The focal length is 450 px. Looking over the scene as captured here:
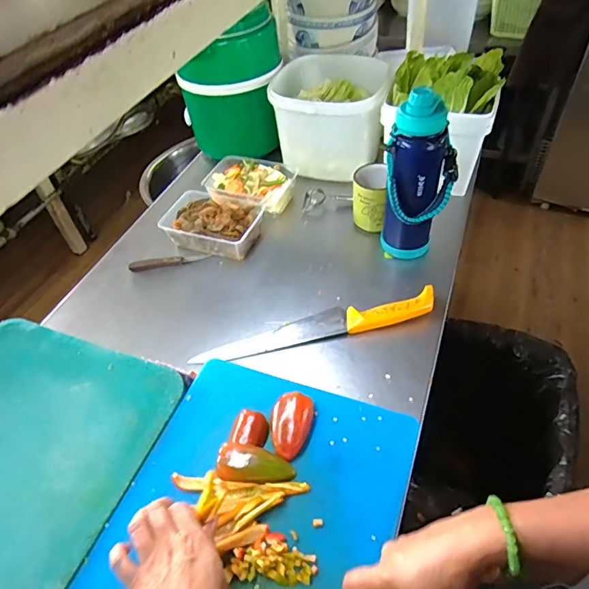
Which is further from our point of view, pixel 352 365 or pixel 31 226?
pixel 31 226

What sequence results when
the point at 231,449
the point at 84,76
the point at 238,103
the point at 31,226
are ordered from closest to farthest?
the point at 84,76
the point at 231,449
the point at 238,103
the point at 31,226

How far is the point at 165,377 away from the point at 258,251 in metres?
0.304

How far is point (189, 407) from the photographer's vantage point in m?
0.595

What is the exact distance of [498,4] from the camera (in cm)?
162.8

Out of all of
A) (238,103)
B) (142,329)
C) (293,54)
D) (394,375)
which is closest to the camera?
(394,375)

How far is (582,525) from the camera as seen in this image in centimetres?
33.4

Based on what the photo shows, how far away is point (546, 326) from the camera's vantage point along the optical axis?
5.330 feet

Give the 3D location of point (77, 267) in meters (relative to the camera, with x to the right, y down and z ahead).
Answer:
(-1.030, -0.128, 2.155)

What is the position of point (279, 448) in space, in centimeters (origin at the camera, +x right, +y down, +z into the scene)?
(-1.8, 18.2, 53.8)

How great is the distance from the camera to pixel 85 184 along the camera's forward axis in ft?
6.725

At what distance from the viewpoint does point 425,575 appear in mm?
368

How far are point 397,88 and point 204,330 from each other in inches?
20.50

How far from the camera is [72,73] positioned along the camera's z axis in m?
0.155

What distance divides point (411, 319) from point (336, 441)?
0.218m

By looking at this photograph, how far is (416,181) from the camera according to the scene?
665 mm

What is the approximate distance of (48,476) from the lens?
551 millimetres

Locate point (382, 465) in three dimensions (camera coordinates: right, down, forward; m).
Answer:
(0.102, 0.198, 0.526)

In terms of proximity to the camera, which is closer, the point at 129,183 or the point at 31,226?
the point at 31,226

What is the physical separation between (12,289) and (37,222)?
1.018ft

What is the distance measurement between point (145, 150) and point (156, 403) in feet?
6.371

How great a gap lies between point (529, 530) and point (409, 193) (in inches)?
18.66

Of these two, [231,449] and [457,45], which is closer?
[231,449]
